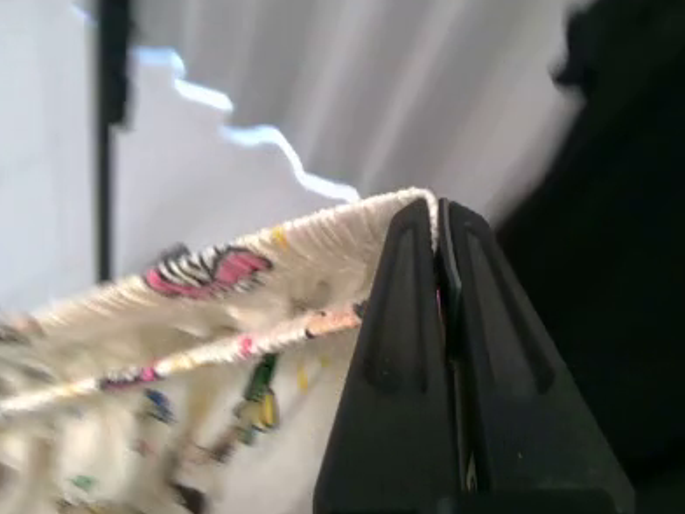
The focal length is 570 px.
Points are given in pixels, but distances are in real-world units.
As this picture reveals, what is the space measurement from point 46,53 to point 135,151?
1.183ft

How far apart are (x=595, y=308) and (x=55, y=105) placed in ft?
4.146

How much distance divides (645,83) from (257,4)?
3.296 ft

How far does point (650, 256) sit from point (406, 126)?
2.781ft

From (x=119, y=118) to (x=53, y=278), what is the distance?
0.474m

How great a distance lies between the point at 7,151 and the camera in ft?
3.890

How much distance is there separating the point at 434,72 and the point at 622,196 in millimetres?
748

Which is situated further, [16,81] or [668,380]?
[16,81]

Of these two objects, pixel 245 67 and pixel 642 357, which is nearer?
pixel 642 357

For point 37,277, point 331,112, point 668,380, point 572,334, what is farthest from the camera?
point 331,112

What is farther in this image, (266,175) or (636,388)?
(266,175)

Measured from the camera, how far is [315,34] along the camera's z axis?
46.71 inches

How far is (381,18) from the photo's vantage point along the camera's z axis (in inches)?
42.13

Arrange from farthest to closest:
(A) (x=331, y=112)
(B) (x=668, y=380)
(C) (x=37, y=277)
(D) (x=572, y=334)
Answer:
1. (A) (x=331, y=112)
2. (C) (x=37, y=277)
3. (D) (x=572, y=334)
4. (B) (x=668, y=380)

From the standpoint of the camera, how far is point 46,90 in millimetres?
1310

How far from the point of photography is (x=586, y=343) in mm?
420

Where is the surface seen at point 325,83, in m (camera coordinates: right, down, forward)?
(-0.034, -0.383, 1.238)

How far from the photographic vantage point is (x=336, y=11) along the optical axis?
1123 millimetres

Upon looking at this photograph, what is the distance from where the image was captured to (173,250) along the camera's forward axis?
1.174 m

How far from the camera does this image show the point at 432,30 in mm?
1025

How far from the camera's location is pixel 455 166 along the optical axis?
3.865 ft

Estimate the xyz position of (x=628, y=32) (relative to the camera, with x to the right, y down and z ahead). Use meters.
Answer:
(0.207, -0.162, 0.385)

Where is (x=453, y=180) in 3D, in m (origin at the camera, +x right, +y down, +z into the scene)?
(0.241, -0.164, 1.199)
